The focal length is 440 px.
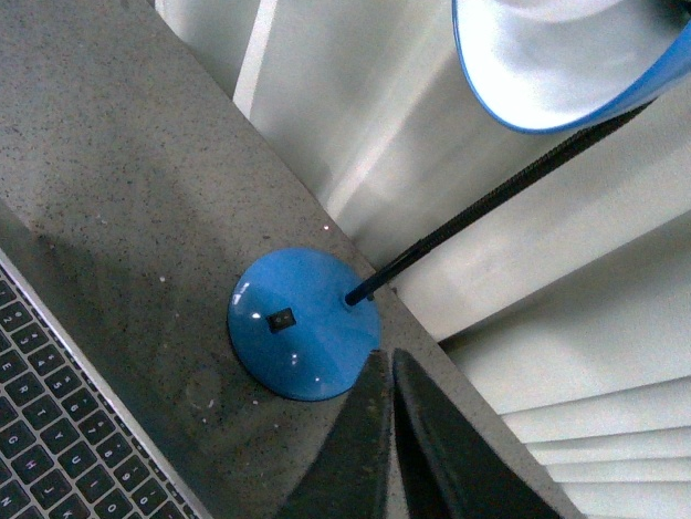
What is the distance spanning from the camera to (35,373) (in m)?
0.287

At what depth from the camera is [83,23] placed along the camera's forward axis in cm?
44.7

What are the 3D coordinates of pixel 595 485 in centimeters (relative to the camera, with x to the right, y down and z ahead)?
(22.9, 20.7, 39.9)

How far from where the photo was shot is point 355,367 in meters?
0.378

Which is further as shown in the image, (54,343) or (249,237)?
(249,237)

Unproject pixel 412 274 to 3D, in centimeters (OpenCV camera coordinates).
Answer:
(6.7, 1.6, 44.1)

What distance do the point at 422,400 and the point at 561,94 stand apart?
10.9cm

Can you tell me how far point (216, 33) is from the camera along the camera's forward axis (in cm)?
47.2

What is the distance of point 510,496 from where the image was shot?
0.196 feet

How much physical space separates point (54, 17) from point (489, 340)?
0.538m

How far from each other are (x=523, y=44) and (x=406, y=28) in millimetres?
238

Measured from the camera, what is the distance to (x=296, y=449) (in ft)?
1.117

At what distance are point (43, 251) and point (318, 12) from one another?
0.286m

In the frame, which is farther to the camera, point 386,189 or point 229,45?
point 229,45

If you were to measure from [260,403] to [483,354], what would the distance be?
0.739 feet

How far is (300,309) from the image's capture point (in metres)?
0.368

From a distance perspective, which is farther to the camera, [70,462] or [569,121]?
[70,462]

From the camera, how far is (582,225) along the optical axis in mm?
283

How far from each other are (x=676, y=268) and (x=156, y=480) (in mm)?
368

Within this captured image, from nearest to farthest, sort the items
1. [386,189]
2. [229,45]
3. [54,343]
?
[54,343] < [386,189] < [229,45]

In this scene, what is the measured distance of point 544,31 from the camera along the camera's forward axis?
0.140m

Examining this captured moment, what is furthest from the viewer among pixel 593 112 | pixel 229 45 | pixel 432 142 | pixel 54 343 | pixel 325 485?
pixel 229 45

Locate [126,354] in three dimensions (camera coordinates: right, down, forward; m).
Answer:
(-0.161, 0.070, 0.321)
